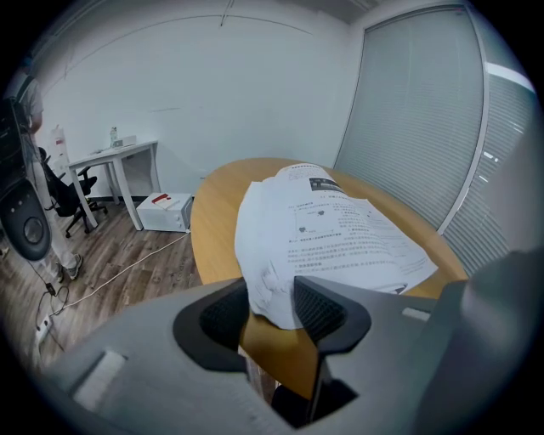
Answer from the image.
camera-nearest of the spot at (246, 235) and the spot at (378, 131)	the spot at (246, 235)
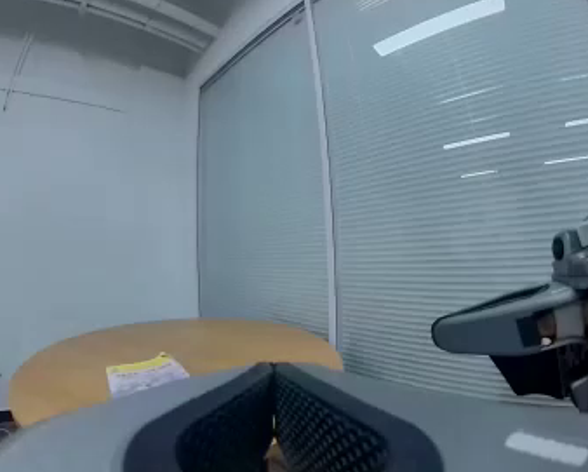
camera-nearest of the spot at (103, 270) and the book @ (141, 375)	the book @ (141, 375)
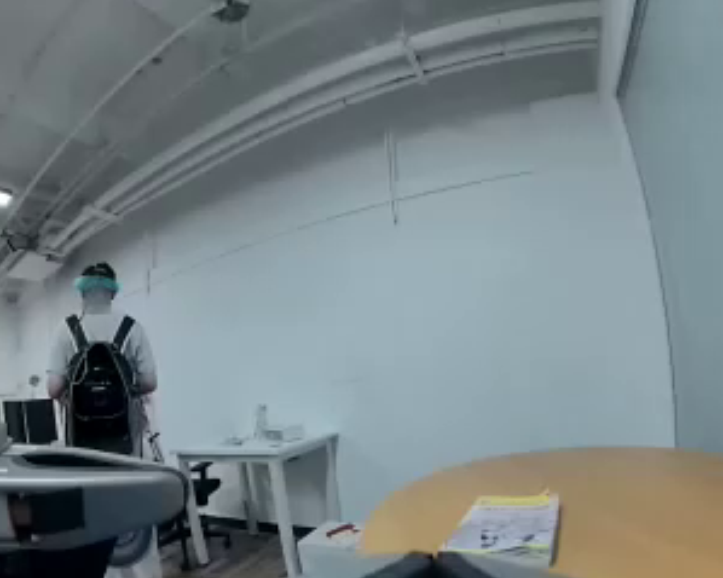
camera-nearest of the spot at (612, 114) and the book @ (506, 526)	the book @ (506, 526)
